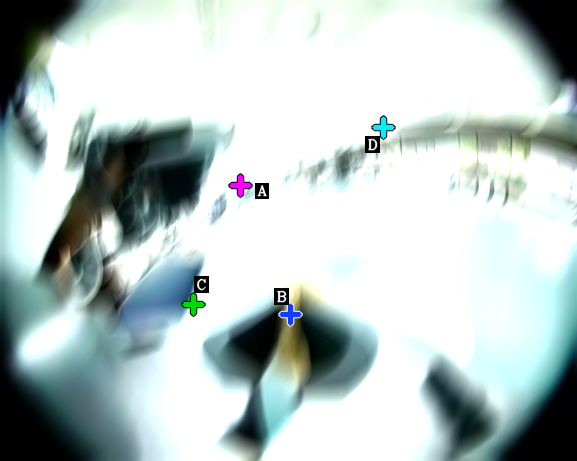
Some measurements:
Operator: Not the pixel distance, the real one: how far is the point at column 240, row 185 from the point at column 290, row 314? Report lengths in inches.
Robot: 63.8 in
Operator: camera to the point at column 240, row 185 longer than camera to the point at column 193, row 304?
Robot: yes
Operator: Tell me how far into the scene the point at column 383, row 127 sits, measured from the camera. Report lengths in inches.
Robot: 140.1 in
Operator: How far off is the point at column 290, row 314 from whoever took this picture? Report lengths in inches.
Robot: 3.8 in
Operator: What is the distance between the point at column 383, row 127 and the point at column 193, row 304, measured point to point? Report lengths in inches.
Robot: 242.1 in
